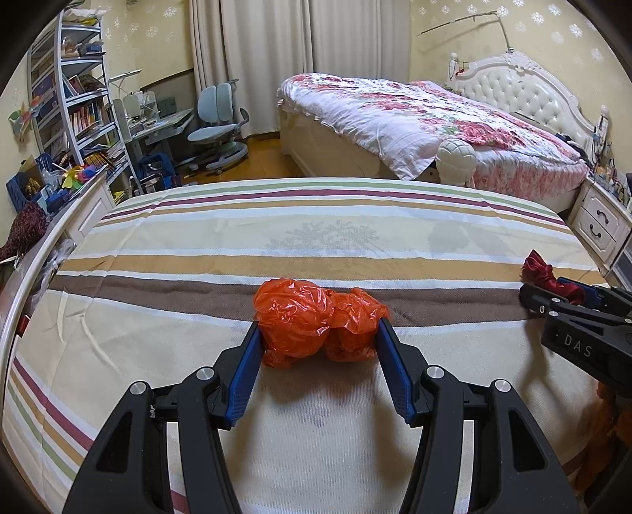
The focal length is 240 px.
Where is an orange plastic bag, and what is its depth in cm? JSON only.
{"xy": [295, 311], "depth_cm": 10.4}
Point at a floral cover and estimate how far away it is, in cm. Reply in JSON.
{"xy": [402, 123], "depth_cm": 50.3}
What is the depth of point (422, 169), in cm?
46.1
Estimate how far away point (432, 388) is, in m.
0.07
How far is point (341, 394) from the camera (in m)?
0.11
